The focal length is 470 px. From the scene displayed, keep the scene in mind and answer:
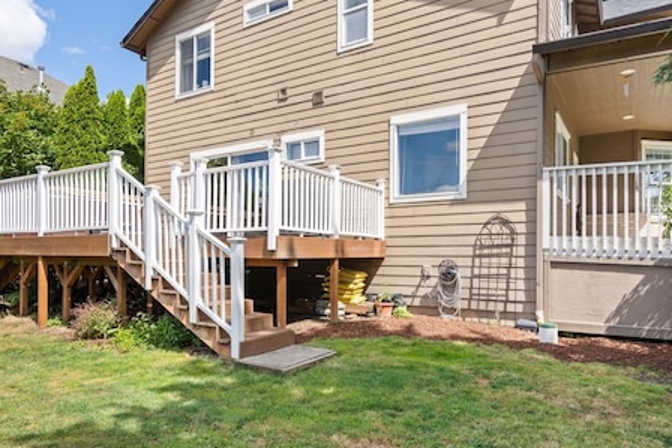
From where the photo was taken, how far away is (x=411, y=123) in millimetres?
8224

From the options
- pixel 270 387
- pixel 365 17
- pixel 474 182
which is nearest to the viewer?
pixel 270 387

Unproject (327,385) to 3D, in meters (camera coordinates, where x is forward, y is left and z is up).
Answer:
(4.09, 0.08, -1.45)

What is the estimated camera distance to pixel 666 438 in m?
3.15

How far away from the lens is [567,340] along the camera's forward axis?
633 cm

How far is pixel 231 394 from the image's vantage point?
12.5ft

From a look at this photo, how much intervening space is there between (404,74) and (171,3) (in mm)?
6615

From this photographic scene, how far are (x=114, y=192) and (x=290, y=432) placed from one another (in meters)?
4.29

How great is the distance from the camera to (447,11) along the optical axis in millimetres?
7998

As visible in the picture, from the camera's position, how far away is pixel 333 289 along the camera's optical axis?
7.31 meters

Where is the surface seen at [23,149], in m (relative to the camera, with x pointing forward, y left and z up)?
(11.58, 7.99, 1.91)

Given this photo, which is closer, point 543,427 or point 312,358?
point 543,427

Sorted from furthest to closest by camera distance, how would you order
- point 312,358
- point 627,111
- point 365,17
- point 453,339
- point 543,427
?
point 627,111 > point 365,17 > point 453,339 > point 312,358 > point 543,427

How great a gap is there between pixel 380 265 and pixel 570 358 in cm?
362

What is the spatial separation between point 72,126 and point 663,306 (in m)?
13.3

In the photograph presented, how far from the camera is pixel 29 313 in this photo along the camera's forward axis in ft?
25.8

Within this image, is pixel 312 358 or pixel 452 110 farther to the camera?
pixel 452 110

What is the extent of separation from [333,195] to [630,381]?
425cm

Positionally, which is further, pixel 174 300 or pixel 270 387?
pixel 174 300

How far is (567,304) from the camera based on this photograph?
264 inches

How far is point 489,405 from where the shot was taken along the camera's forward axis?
145 inches

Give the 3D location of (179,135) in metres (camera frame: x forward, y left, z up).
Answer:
(11.21, 3.80, 2.12)

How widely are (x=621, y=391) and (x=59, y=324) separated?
290 inches
